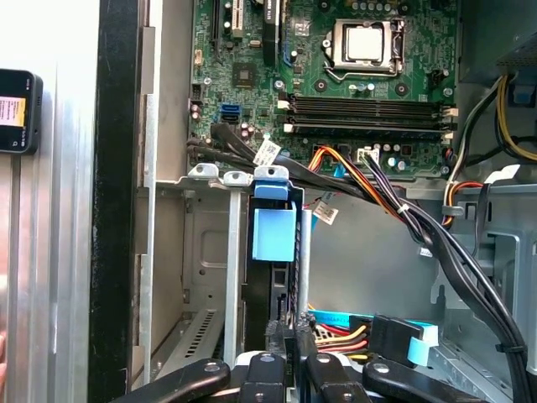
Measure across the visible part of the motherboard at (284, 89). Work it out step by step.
Physical size ≈ 24.3 cm
Edge pixels: (191, 89), (455, 89)
Size in pixels = 455 - 191 = 264 px
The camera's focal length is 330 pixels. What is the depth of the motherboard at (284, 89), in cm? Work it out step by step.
Depth = focal length * physical size / size in pixels = 330 * 24.3 / 264 = 30.4 cm
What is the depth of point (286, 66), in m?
0.305
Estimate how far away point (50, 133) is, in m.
0.323
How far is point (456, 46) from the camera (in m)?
0.308
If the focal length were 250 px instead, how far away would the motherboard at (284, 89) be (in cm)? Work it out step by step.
Depth = focal length * physical size / size in pixels = 250 * 24.3 / 264 = 23.0 cm
